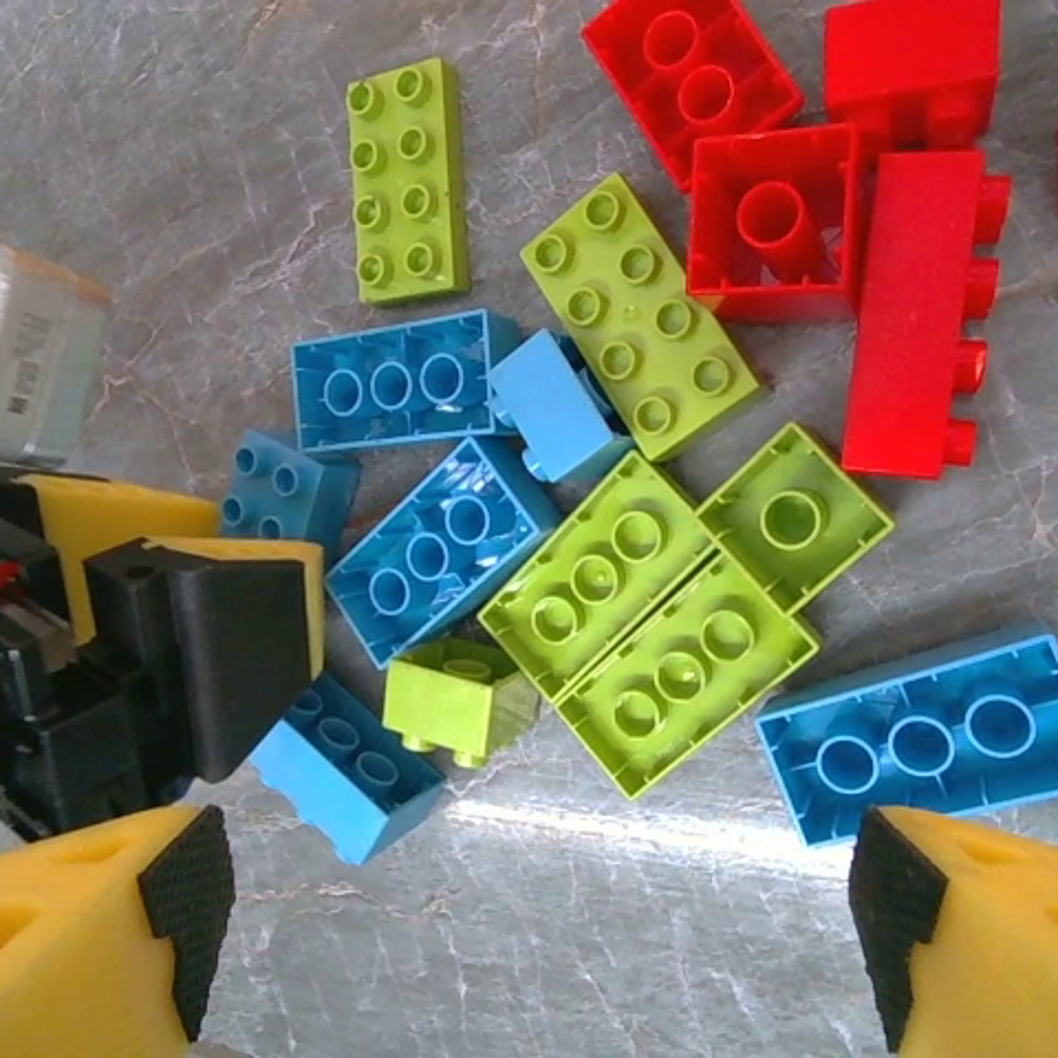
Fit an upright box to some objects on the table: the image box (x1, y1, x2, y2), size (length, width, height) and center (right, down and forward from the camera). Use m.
red toy brick: [688, 126, 862, 322], [0.035, 0.033, 0.042], [0.057, -0.063, 0.187] m
green toy brick: [384, 639, 540, 767], [0.035, 0.025, 0.027], [-0.017, 0.047, 0.239] m

